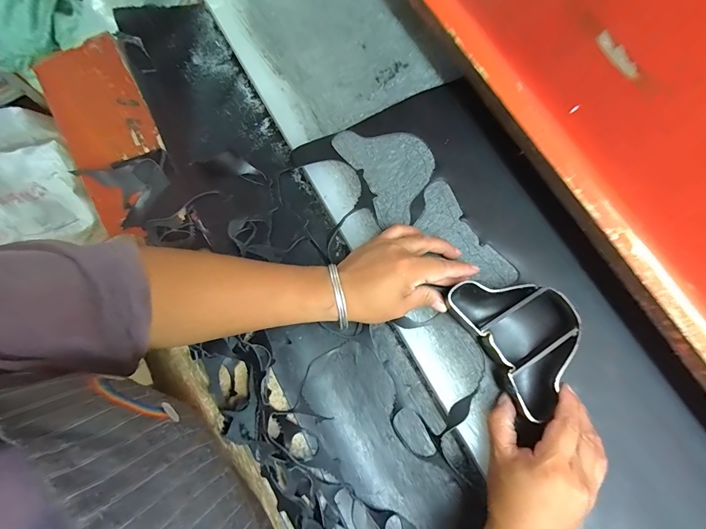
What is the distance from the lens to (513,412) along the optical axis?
0.339 meters

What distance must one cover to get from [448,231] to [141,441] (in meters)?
0.326

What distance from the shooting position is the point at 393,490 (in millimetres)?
373

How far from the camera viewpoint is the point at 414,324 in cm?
37.5

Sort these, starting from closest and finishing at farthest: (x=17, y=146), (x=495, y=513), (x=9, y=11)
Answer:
(x=495, y=513), (x=9, y=11), (x=17, y=146)

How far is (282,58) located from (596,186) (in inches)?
14.94

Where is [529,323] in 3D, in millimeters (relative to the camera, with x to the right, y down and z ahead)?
(178, 59, 364)

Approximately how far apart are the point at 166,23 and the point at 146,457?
508 mm

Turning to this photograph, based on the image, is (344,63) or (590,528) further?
(344,63)

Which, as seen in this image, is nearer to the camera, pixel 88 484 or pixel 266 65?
pixel 88 484

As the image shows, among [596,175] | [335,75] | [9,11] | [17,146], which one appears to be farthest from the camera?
[17,146]

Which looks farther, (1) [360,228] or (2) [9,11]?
(2) [9,11]

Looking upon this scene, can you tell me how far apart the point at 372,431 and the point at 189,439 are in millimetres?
207

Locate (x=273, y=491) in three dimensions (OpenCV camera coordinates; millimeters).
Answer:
(-80, 228, 364)

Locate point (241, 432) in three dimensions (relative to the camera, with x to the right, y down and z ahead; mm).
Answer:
(-108, 163, 350)

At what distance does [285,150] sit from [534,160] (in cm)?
29.3

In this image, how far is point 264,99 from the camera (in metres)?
0.456

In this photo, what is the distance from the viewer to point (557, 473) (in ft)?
0.933

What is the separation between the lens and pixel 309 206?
1.450 ft

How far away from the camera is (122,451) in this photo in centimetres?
18.9

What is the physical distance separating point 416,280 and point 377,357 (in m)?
0.121

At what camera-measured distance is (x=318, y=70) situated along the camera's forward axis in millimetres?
435

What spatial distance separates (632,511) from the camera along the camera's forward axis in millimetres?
338
